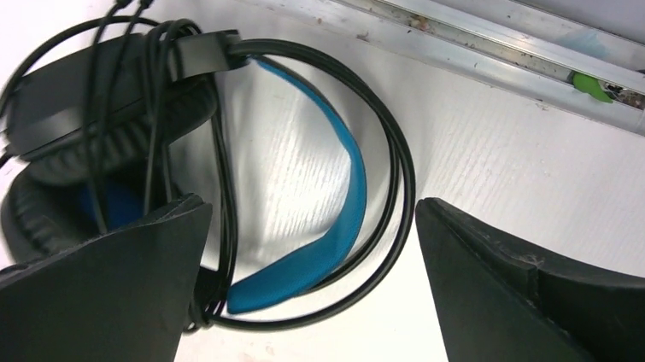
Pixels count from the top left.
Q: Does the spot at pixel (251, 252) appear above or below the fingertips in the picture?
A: below
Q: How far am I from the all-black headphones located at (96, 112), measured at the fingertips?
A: 10.2 centimetres
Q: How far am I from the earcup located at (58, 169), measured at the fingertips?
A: 11.8 centimetres
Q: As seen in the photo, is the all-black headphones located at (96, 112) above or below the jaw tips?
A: above
